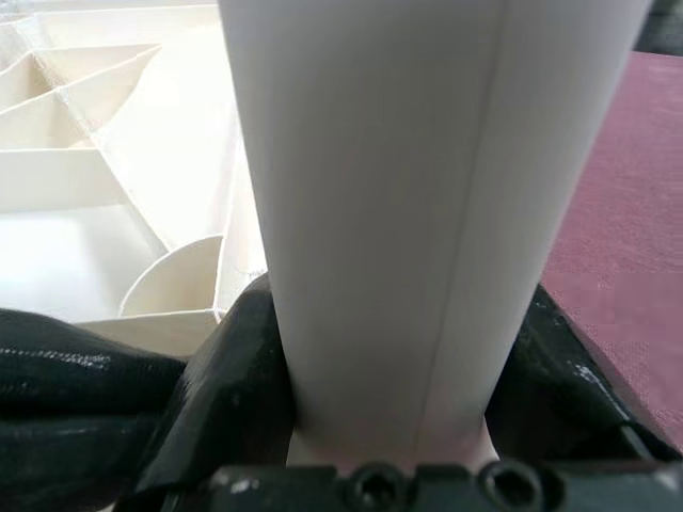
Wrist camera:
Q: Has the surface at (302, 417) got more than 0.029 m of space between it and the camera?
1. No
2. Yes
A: 2.
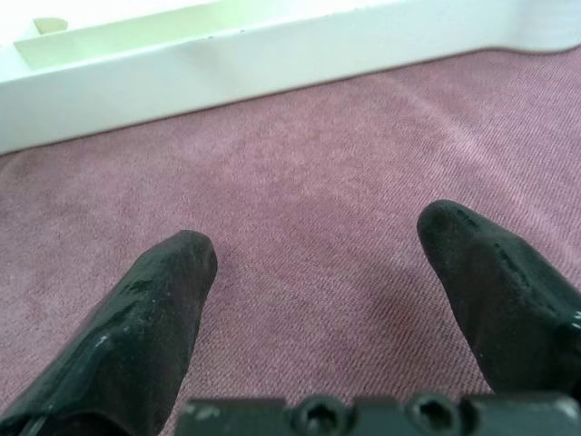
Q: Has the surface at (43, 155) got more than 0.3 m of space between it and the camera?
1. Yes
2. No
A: 2.
